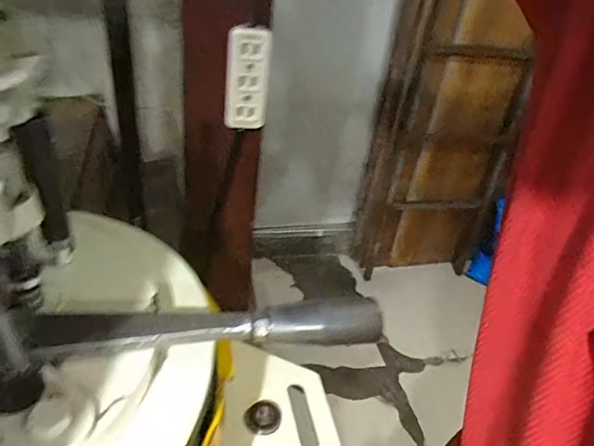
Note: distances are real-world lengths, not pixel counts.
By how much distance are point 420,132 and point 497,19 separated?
0.43m

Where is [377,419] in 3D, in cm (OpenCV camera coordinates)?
(23.2, 56.3, 135.3)

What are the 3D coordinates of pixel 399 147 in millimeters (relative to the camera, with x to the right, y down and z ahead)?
(372, -274, 1715)

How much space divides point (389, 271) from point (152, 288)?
65.06 inches

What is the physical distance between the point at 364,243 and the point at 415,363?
0.59 m

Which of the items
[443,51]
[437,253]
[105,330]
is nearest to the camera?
[105,330]

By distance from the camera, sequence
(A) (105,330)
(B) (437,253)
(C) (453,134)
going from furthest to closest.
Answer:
(B) (437,253) > (C) (453,134) > (A) (105,330)

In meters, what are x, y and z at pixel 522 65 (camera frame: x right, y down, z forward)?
(0.815, -0.567, 1.701)

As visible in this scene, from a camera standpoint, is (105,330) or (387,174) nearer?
(105,330)

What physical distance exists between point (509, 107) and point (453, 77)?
318mm

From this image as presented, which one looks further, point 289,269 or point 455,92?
point 289,269

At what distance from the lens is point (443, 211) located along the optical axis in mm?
1845

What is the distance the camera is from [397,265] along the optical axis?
1.97 m

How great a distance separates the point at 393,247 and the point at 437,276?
0.28m

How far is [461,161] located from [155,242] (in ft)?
5.16

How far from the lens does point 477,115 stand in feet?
5.74

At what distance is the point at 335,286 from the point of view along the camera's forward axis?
6.344 ft

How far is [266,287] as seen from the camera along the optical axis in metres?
1.82

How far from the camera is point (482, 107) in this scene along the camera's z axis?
1730 millimetres

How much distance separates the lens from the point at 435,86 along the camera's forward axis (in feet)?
5.18

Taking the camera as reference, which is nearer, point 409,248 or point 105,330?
point 105,330

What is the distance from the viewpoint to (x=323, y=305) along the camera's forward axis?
366mm

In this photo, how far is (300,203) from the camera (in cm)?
193.4
